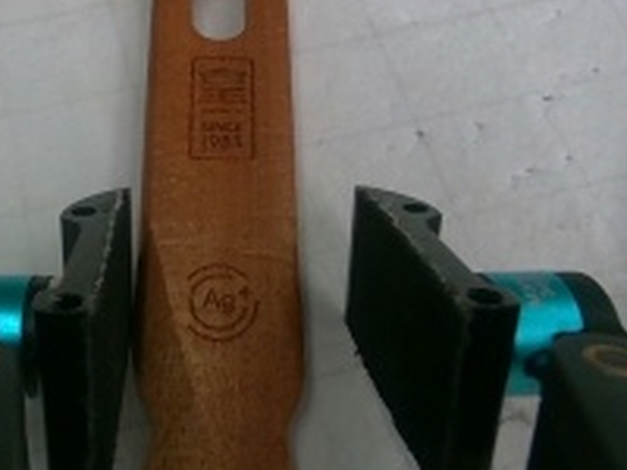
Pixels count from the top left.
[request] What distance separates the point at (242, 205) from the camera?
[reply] 3.8 in
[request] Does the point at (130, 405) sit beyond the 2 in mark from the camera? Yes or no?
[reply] yes
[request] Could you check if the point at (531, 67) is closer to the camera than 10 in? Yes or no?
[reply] yes
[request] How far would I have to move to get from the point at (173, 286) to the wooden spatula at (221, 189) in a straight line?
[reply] 0.6 in
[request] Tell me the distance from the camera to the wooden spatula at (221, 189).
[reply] 3.8 in
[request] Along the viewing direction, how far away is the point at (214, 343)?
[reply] 3.4 in
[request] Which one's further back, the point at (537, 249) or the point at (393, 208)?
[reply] the point at (537, 249)
